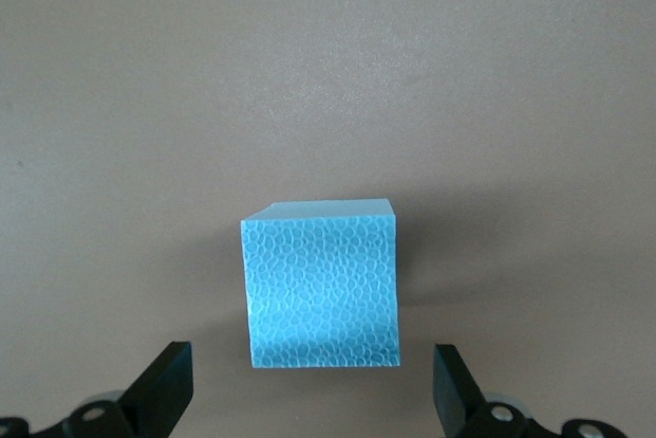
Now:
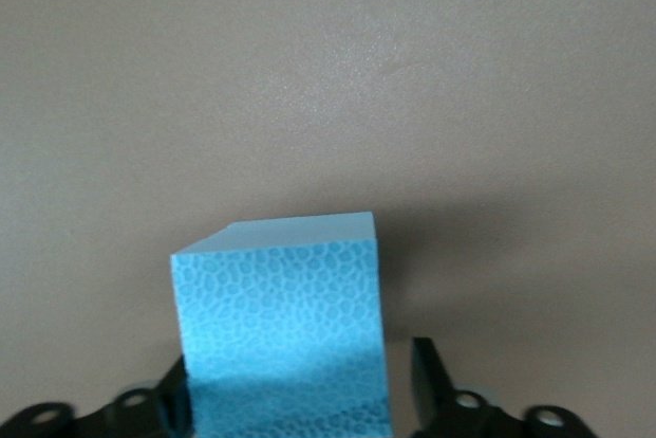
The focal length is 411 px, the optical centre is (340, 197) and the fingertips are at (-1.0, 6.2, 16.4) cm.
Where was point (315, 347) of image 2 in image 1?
[345, 295]
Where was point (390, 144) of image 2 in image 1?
[411, 141]
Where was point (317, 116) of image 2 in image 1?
[352, 118]
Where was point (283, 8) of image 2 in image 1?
[326, 30]
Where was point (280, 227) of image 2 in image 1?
[319, 206]
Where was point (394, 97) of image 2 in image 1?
[415, 104]
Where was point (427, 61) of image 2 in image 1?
[442, 75]
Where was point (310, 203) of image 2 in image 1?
[344, 189]
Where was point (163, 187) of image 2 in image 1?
[223, 174]
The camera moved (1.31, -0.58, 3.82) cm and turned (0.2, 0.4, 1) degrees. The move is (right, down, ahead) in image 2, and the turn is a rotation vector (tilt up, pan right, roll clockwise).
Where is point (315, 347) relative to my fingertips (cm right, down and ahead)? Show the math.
In image 1: (345, 295)
Lens distortion: small
Without the rotation = (345, 295) rotated by (-0.2, -0.4, -1) degrees = (344, 296)
Shift in y = 296 - 347 = -51 px
Pixels from centre = 296 - 197 = 99 px
Depth = (focal length * move down - pixels from centre * move ahead) / shift = (411 * (-0.58) - 99 * 3.82) / (-51) = (-238.38 - 378.18) / (-51) = -616.56 / (-51) = 12.1 cm
Right of the camera = (x - centre x) * depth / focal length = (315 - 340) * 12.1 / 411 = -0.7 cm
Down from the camera = (y - centre y) * depth / focal length = (347 - 197) * 12.1 / 411 = 4.4 cm
From the fingertips = (right, down, depth) - fingertips = (-0.7, 4.4, 12.1) - (-1.0, 6.2, 16.4) = (0.3, -1.8, -4.3) cm
Would closing now pinch that exact spot? no
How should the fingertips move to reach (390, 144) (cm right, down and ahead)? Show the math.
In image 1: (411, 141)
Lens distortion: small, but there's too little parallax to triangulate reliably
Estimated depth ≈ 16.5 cm
Right of the camera = (x - centre x) * depth / focal length = (390 - 340) * 16.5 / 411 = 2.0 cm
Down from the camera = (y - centre y) * depth / focal length = (144 - 197) * 16.5 / 411 = -2.1 cm
From the fingertips = (right, down, depth) - fingertips = (2.0, -2.1, 16.5) - (-1.0, 6.2, 16.4) = (3.0, -8.3, 0.1) cm
Would closing now pinch that exact spot? no
